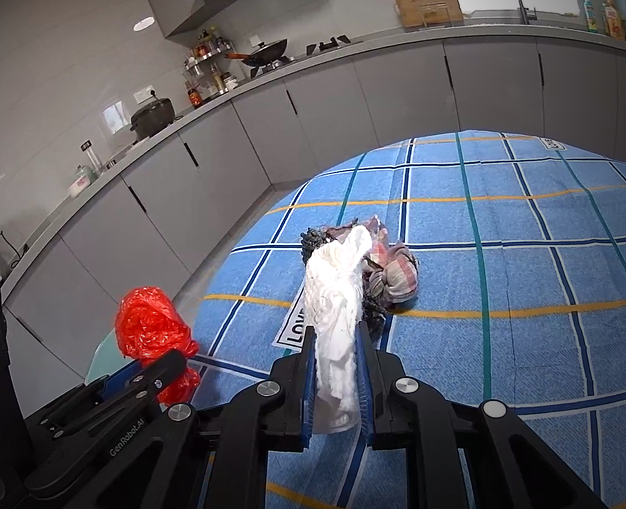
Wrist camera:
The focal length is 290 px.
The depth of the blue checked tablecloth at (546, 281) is 7.2 inches.
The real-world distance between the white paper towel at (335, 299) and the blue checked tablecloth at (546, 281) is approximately 7.5 inches.
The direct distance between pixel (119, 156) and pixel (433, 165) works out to 68.4 inches.
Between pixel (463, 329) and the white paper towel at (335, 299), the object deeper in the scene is pixel (463, 329).
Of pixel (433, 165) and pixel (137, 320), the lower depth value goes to pixel (137, 320).
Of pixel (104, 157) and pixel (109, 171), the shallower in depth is pixel (109, 171).
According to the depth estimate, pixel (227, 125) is 62.0 inches from the camera.
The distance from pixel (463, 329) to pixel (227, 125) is 68.3 inches.
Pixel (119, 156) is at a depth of 54.5 inches.
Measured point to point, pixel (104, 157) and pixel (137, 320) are 72.0 inches apart.
